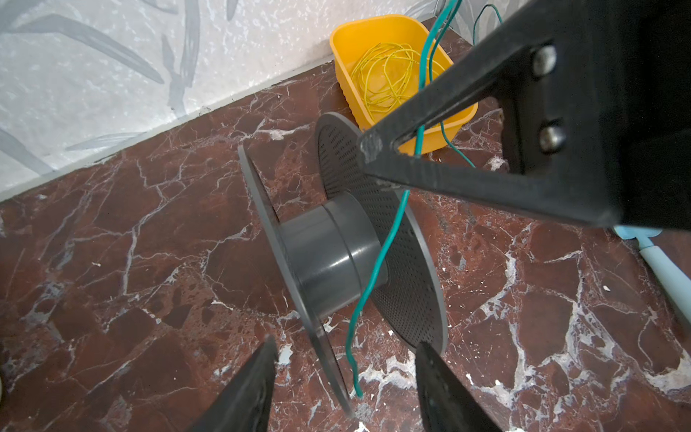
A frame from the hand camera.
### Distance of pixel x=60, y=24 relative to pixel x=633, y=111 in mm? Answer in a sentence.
In the real scene, pixel x=633, y=111 and pixel x=60, y=24 are separated by 497 mm, point to point.

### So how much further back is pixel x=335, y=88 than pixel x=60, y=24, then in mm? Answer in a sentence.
Pixel x=335, y=88 is more remote from the camera than pixel x=60, y=24 by 157 mm.

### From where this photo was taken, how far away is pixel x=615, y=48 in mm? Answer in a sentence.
The picture puts pixel x=615, y=48 at a depth of 65 mm.

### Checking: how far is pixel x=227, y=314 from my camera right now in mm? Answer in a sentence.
The depth of pixel x=227, y=314 is 284 mm.

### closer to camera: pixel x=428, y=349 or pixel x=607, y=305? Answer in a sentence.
From the camera's viewpoint, the closer of pixel x=428, y=349 and pixel x=607, y=305 is pixel x=428, y=349.

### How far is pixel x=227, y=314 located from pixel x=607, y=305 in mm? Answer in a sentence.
The distance of pixel x=227, y=314 from pixel x=607, y=305 is about 450 mm.

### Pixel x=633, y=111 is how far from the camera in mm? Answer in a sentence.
The camera's distance to pixel x=633, y=111 comes out to 65 mm.

